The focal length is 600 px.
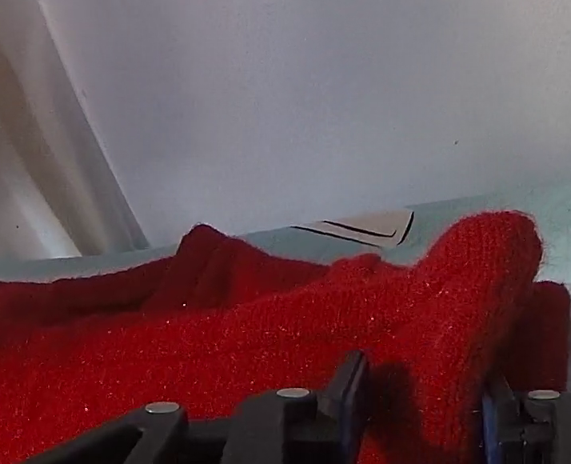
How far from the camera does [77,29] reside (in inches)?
11.31

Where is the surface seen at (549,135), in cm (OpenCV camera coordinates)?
(13.5, -5.1, 28.2)

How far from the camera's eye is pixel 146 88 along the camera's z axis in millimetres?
306

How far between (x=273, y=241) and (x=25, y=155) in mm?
174

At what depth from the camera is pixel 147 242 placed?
0.38 meters

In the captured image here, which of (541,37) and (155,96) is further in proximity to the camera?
(155,96)

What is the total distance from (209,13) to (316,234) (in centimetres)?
12.6

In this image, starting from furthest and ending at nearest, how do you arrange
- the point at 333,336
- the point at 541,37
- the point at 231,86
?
the point at 231,86 > the point at 541,37 > the point at 333,336

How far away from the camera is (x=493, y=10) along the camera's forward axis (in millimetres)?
244

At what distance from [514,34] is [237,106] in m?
0.14

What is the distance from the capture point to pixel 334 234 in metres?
0.31

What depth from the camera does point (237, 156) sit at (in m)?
0.33

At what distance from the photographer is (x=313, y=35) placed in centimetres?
27.2

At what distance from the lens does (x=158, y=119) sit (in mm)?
320

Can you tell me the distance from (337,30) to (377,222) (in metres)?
0.10

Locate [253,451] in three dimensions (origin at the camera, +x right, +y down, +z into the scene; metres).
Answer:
(-0.005, 0.030, 0.078)

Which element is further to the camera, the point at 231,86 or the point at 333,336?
the point at 231,86

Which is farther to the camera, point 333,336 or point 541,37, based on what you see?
point 541,37

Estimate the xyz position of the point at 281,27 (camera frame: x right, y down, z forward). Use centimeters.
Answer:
(-0.5, -9.6, 27.1)

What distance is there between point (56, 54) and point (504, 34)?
0.766 ft

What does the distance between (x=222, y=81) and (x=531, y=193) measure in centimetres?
16.7

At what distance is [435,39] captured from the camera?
10.26 inches

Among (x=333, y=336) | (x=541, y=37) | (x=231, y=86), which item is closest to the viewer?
(x=333, y=336)
